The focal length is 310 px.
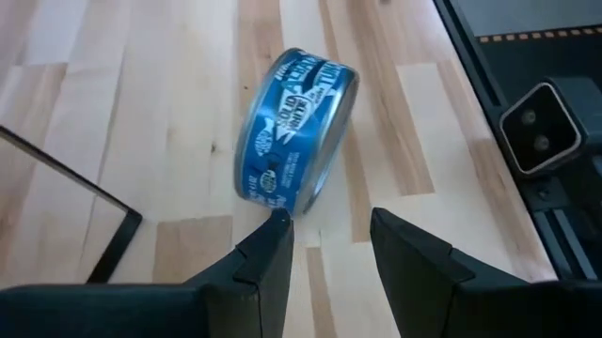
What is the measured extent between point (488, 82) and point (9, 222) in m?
0.344

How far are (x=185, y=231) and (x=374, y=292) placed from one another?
0.116 m

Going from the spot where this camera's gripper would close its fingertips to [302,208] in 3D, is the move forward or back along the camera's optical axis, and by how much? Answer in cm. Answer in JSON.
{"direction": "forward", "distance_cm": 4.4}

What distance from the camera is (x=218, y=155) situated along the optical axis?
20.7cm

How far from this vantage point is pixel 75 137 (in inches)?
8.41

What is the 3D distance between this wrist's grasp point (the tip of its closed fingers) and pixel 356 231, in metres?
0.079

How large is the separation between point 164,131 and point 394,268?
189 millimetres

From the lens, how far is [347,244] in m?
0.180

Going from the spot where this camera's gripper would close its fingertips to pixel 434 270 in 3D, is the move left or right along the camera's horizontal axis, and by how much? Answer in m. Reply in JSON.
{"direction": "right", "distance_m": 0.018}

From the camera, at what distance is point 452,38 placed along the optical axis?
256 millimetres

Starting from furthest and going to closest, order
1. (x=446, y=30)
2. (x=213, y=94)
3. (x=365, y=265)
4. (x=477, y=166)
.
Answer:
(x=446, y=30), (x=213, y=94), (x=477, y=166), (x=365, y=265)

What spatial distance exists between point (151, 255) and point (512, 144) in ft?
0.765

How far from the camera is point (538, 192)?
18.9 centimetres

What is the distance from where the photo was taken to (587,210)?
0.164 meters

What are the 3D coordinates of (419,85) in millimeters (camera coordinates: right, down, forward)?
(89, -66, 233)

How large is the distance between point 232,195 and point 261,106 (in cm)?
8.7

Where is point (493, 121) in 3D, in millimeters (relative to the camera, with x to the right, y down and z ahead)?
(135, -36, 215)

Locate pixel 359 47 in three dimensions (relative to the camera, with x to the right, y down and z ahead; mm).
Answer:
(46, -103, 251)

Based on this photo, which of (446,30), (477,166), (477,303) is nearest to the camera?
(477,303)

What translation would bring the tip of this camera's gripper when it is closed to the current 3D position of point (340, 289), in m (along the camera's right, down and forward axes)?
(0.010, 0.047, 0.059)

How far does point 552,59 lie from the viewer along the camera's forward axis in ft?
4.503

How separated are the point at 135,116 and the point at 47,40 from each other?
0.405 ft

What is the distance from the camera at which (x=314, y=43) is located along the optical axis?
0.830ft

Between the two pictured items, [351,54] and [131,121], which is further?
[351,54]

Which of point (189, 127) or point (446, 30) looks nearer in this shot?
point (189, 127)

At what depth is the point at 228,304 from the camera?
43 millimetres
